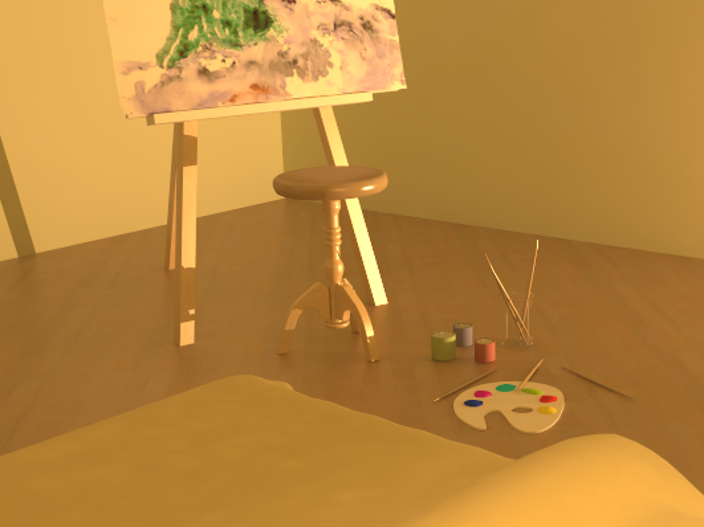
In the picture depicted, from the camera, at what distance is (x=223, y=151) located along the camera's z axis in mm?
5860

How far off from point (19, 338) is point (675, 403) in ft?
6.98

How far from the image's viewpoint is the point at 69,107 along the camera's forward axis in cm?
518

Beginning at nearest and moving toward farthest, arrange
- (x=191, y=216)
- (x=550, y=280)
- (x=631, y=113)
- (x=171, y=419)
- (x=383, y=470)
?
(x=383, y=470), (x=171, y=419), (x=191, y=216), (x=550, y=280), (x=631, y=113)

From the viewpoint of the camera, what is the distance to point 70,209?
526 cm

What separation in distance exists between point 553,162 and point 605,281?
0.83 metres

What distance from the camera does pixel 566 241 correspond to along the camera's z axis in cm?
498

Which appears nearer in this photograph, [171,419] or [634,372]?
[171,419]

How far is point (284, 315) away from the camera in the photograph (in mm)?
4055

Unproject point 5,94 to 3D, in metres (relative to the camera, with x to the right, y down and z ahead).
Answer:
(-1.46, -0.72, 4.95)

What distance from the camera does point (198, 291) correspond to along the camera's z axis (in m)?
4.41

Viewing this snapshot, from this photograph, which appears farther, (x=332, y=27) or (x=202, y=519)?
(x=332, y=27)

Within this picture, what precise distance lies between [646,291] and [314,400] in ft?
7.96

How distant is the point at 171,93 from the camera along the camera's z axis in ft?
12.1

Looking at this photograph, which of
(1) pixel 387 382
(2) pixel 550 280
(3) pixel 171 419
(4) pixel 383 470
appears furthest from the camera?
(2) pixel 550 280

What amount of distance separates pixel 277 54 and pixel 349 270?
3.52 ft

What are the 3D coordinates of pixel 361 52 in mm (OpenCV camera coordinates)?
(31, -725, 4037)

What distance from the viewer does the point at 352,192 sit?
3406mm

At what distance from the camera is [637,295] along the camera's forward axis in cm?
413

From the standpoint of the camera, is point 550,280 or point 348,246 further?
point 348,246

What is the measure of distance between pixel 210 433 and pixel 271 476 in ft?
0.68

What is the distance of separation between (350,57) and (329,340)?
99cm

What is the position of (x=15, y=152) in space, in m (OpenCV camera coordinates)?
(-1.45, -0.47, 5.02)
